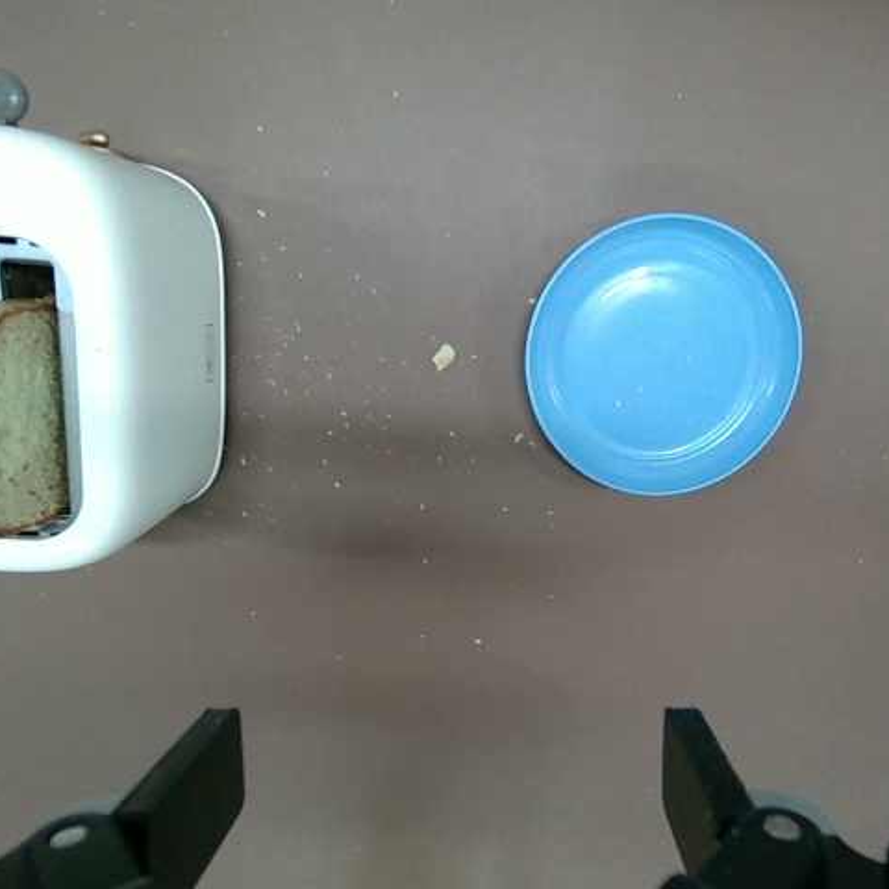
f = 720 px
What's the minimum gripper opening that fits around the blue plate at (x=665, y=338)?
Answer:
7.8 inches, roughly.
Which object has the greater depth, the toaster at (x=15, y=212) or the blue plate at (x=665, y=338)?
Answer:
Probably the blue plate.
In the actual world, the toaster at (x=15, y=212) is how far from the blue plate at (x=665, y=338)?
Answer:
Around 15.5 inches.
